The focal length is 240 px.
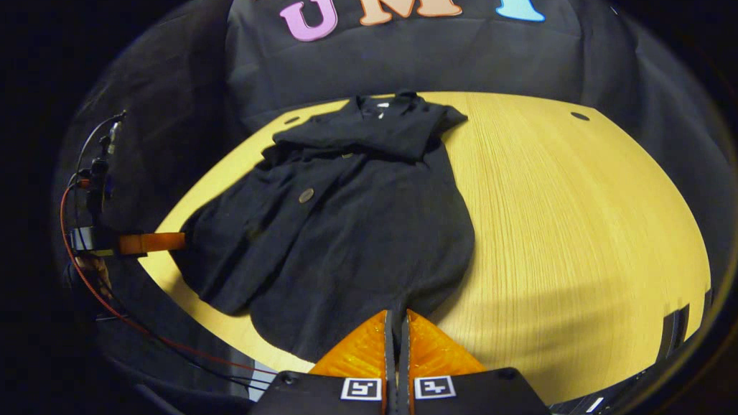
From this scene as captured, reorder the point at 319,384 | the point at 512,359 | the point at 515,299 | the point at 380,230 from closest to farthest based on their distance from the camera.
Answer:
the point at 319,384 < the point at 512,359 < the point at 515,299 < the point at 380,230

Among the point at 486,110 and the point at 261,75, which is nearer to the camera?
the point at 486,110

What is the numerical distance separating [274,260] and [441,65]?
839mm

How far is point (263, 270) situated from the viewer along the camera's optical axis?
21.5 cm

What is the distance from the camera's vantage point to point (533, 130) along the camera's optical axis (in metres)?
0.359

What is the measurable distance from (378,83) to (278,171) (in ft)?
2.254

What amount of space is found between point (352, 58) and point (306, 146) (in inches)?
26.72

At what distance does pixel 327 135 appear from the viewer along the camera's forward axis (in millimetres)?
381

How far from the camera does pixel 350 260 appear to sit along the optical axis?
20.3cm

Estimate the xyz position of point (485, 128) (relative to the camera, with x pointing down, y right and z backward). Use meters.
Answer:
(-0.176, 0.211, -0.383)

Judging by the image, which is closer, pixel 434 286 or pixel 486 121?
pixel 434 286

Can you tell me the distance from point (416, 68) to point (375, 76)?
6.64 inches

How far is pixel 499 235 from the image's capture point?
0.199 meters

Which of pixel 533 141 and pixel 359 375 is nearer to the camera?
pixel 359 375

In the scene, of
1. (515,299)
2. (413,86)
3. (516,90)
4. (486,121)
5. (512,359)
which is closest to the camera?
(512,359)

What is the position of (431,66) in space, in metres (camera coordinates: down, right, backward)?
(-0.578, 0.198, -0.682)

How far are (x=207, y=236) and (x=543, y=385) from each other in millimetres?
415

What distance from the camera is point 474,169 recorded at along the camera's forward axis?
0.290m

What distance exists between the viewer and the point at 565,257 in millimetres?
159

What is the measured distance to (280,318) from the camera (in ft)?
0.572

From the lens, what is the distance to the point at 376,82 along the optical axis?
0.817 metres

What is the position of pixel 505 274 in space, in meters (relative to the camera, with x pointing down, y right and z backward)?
(0.061, 0.114, -0.167)

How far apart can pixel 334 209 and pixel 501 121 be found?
0.386 m
